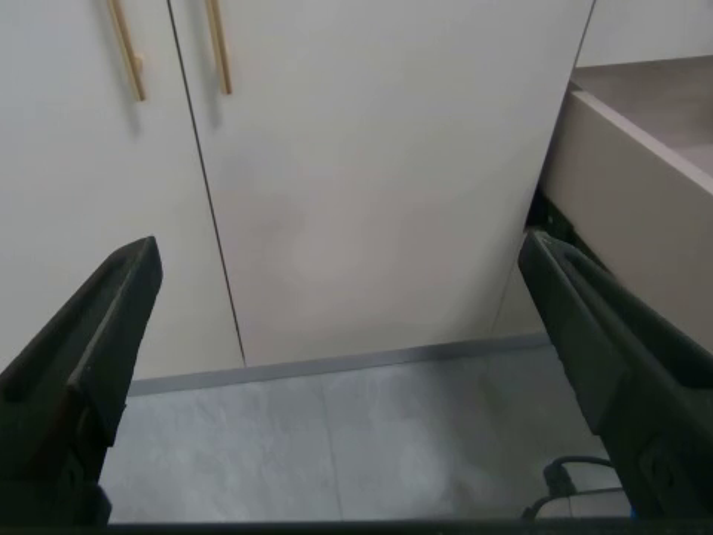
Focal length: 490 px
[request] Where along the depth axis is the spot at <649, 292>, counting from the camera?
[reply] about 513 mm
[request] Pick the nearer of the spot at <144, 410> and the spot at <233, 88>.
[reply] the spot at <233, 88>
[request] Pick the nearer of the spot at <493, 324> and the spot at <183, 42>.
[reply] the spot at <183, 42>
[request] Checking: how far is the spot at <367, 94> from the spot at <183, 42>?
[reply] about 189 mm
